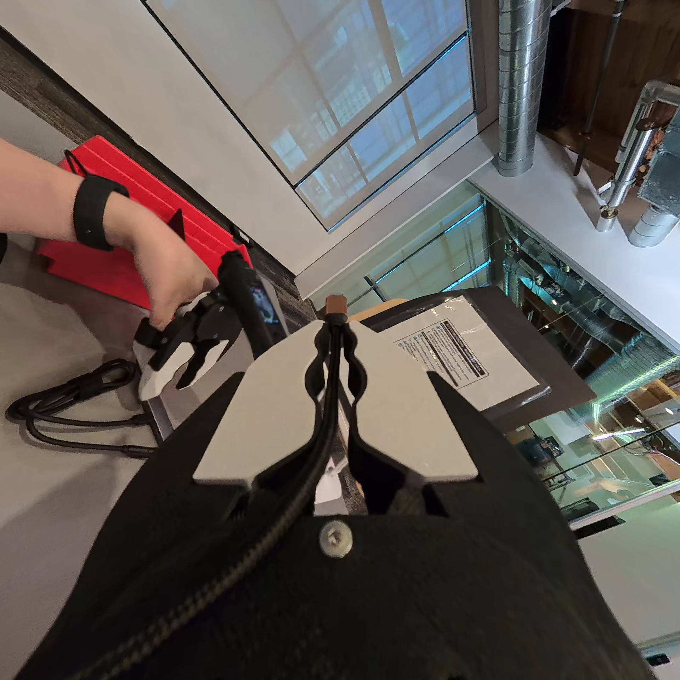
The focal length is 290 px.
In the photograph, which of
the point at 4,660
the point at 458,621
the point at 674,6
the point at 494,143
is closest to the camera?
the point at 458,621

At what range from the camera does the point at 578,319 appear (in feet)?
12.211

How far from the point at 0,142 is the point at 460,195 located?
3.932 m

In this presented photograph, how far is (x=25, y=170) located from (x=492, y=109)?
4130 millimetres

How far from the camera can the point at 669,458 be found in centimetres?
321.8

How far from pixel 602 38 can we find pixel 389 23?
1.689 m

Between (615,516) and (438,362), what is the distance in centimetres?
455.5

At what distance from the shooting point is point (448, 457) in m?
0.068

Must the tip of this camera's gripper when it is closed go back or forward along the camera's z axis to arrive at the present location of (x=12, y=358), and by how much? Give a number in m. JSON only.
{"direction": "forward", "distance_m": 0.125}

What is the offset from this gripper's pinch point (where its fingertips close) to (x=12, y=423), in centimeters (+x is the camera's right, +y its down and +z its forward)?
(-28.0, 7.9, 10.0)

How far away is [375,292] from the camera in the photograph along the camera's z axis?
4840mm

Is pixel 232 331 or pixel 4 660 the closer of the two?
pixel 4 660

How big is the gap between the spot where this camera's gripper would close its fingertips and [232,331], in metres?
0.234

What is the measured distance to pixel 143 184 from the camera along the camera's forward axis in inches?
18.53

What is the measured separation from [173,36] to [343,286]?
2.655 metres

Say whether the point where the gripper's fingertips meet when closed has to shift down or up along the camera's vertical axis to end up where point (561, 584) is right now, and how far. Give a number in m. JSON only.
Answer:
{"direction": "down", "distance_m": 0.048}

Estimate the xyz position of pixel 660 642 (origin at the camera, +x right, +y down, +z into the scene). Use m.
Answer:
(2.749, 2.597, 2.445)

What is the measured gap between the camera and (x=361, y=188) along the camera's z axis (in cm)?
334.1

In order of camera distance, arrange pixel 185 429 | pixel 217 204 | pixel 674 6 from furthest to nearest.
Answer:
pixel 217 204 > pixel 674 6 > pixel 185 429

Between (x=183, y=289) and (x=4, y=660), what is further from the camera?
(x=183, y=289)

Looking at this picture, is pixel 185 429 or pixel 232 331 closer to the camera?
pixel 185 429

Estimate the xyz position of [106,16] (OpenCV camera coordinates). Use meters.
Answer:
(-1.429, -1.977, 1.743)

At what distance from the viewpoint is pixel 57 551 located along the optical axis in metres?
0.226

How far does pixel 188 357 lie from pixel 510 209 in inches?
136.91

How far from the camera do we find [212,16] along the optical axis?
1.926m

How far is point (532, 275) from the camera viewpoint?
153.56 inches

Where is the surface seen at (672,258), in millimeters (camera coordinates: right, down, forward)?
(2503, -613, 2151)
